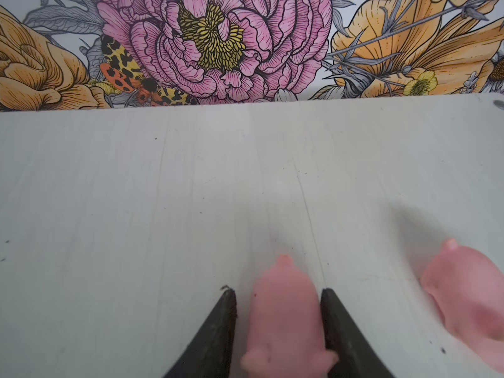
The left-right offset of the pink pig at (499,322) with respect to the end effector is 3.4 inches right.
